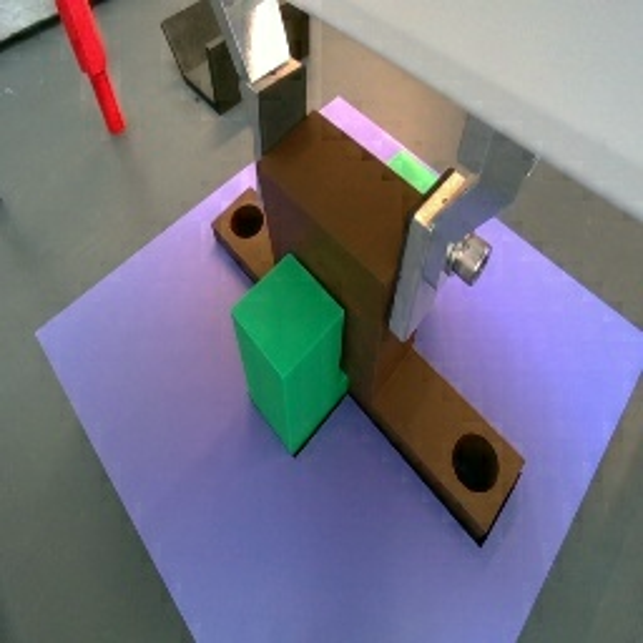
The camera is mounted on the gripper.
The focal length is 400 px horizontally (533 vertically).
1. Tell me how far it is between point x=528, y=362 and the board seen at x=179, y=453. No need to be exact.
17 centimetres
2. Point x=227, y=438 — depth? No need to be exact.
18 centimetres
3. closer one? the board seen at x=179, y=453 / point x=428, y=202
point x=428, y=202
